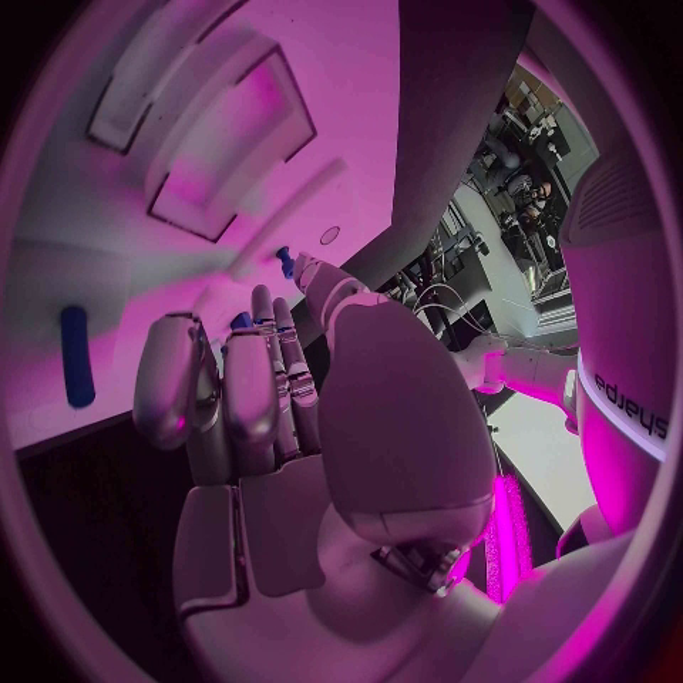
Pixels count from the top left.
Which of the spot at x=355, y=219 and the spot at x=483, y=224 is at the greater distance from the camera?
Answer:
Farther: the spot at x=483, y=224
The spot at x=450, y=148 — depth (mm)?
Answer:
Approximately 161 mm.
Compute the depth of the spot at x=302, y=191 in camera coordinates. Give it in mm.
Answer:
115 mm from the camera.
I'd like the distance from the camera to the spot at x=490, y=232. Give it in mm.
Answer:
It's roughly 2172 mm from the lens.
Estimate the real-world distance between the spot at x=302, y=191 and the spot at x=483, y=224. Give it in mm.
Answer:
Roughly 3348 mm in a straight line.
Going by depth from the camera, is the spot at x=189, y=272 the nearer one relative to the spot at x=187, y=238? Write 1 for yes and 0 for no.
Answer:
0
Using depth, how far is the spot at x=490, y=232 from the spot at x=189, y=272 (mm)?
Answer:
My estimate is 3445 mm.
